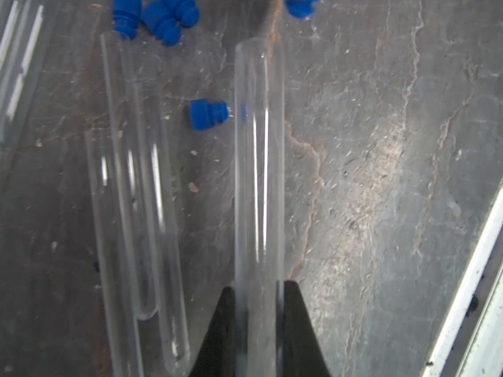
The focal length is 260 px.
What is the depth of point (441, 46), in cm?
15.3
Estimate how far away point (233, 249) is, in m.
0.151
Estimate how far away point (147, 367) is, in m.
0.149
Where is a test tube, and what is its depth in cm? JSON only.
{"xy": [105, 176], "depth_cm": 15.5}
